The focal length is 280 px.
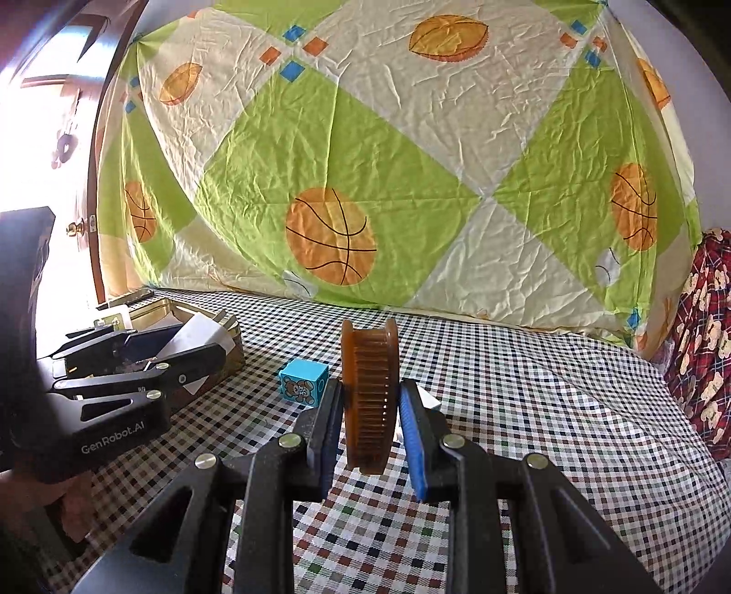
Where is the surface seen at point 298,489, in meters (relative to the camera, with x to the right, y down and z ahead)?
(-0.019, 0.047, 0.063)

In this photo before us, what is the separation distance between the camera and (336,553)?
0.397 feet

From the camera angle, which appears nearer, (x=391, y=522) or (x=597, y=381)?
(x=391, y=522)

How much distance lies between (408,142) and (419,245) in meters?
0.161

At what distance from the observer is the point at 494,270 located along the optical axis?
0.400m

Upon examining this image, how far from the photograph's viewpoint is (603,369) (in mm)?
299

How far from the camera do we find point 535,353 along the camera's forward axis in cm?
35.4

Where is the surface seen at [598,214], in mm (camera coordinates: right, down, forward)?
(379, -164, 325)

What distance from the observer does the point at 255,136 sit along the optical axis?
1.262ft

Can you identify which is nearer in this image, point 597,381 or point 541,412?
point 541,412

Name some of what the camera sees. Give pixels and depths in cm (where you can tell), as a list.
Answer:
- cloth (526, 411): 24.7 cm
- blue picture cube (304, 381): 24.7 cm
- tin (183, 315)
- brown comb (369, 393): 10.9 cm

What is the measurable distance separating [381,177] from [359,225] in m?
0.082

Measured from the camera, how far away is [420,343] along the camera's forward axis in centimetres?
38.3

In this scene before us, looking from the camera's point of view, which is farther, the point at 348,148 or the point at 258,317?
the point at 258,317

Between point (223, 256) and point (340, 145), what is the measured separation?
1.040ft

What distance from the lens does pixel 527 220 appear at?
14.24 inches

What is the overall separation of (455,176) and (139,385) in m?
0.428

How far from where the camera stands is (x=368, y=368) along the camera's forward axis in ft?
0.359
